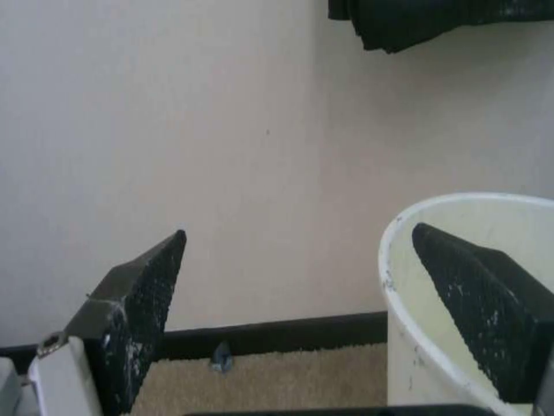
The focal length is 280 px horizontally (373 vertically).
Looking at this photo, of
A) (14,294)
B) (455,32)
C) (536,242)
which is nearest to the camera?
(536,242)

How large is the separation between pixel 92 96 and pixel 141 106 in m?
0.068

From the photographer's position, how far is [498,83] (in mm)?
393

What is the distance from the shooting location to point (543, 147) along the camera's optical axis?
0.424 metres

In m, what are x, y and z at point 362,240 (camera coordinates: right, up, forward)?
(0.148, -0.039, 0.480)

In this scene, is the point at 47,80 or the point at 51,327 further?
the point at 51,327

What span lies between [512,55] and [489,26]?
0.162 ft

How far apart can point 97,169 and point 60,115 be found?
7.1 centimetres

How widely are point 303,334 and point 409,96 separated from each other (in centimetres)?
36.4

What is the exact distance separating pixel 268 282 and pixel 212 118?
240mm

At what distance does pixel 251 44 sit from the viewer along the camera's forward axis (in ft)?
1.217

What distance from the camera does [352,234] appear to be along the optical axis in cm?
47.6

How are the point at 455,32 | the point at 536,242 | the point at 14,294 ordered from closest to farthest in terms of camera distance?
the point at 536,242 < the point at 455,32 < the point at 14,294

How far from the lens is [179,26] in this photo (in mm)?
355

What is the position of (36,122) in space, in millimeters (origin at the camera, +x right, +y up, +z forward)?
(-346, 95, 401)

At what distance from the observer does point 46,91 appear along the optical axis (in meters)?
0.387

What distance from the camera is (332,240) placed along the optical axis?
1.576 ft

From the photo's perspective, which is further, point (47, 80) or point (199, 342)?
point (199, 342)

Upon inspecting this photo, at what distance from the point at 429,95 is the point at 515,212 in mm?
181

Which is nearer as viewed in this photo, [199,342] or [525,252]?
[525,252]

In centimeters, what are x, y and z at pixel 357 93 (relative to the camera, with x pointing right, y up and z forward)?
(11.5, 12.4, 39.7)

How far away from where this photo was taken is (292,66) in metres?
0.383

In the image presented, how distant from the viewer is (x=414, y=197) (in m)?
0.452
